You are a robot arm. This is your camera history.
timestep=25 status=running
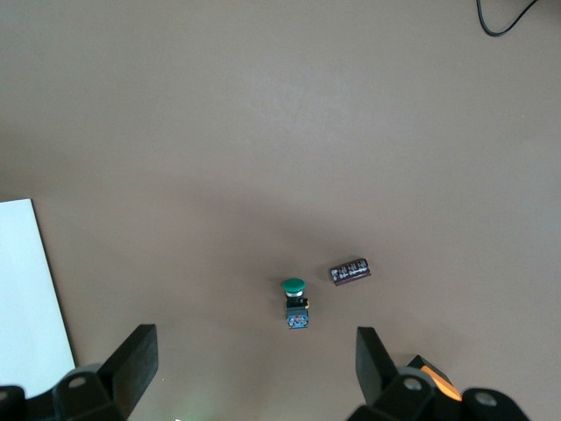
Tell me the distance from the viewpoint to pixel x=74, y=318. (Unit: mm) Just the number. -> 618
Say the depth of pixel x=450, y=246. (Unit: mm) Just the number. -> 558
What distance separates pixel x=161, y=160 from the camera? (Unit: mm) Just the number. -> 558
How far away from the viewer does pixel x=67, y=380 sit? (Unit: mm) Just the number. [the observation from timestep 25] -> 105
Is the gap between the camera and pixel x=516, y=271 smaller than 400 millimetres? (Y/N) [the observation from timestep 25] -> N
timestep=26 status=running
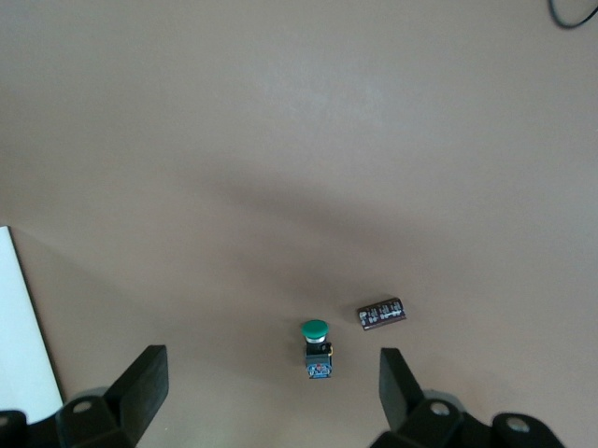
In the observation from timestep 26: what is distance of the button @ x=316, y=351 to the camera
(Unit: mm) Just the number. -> 511
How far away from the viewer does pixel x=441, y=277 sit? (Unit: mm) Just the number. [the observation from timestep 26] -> 501
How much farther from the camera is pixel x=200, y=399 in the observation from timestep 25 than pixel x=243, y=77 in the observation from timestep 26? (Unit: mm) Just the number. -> 173
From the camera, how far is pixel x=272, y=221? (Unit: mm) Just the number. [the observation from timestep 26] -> 500
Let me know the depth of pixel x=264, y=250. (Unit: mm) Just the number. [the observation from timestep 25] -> 576
